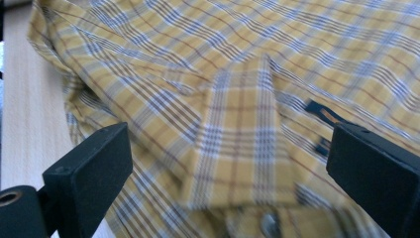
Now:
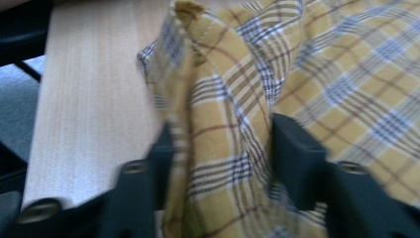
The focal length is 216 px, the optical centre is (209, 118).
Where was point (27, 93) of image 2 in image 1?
out of view
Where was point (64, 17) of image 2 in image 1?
[11, 13]
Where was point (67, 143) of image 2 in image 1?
[22, 70]
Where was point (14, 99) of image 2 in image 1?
out of view
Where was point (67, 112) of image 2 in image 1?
[20, 57]
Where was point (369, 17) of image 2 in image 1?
out of view
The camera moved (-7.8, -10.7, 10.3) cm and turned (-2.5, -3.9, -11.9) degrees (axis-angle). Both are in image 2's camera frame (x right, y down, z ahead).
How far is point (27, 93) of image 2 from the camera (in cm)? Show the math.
Same point in image 1: out of view, so can't triangulate
Depth ≈ 84.7 cm
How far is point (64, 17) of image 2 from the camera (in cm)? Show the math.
Same point in image 1: (11, 13)
Lens distortion: small
With the camera's turn undone = (11, 13) rotated by (2.5, 3.9, 11.9) degrees = (57, -29)
Shift in y = -29 - 17 = -46 px
Pixels from centre = -29 - 118 = -147 px
Depth = (focal length * move down - pixels from centre * move ahead) / shift = (216 * (-10.7) - (-147) * 10.3) / (-46) = (-2311.2 - (-1514.1)) / (-46) = -797.1 / (-46) = 17.3 cm
